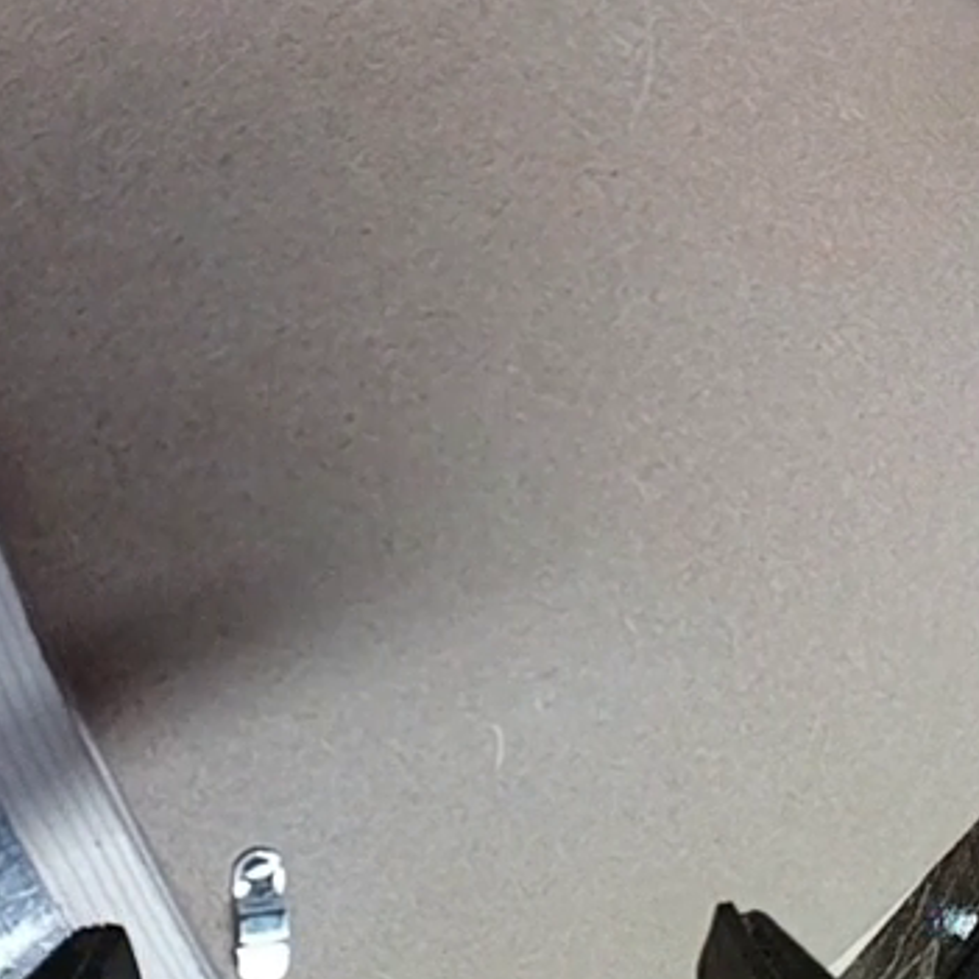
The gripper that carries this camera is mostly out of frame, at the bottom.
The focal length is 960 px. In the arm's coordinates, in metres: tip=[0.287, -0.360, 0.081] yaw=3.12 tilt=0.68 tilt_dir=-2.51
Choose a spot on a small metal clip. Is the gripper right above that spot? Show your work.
Small metal clip: at (260, 879)
Where the gripper would land: (235, 821)
Offset right in the image ≈ 0.004 m
Offset up in the image ≈ -0.010 m
Image right, in the arm's axes = (cos(yaw), sin(yaw)) = (cos(3.12), sin(3.12)) = (-1.000, 0.022)
Image up, in the arm's axes = (-sin(yaw), cos(yaw)) = (-0.022, -1.000)
Move = offset right · image right + offset up · image up = 0.004 · (-1.000, 0.022) + (-0.010) · (-0.022, -1.000) = (-0.004, 0.010) m
New position = tip + move = (0.287, -0.360) + (-0.004, 0.010) = (0.283, -0.350) m
Length of the move = √((-0.004)² + 0.010²) = 0.011 m
Lined up (within 0.02 m)? 0.011 < 0.02, so yes
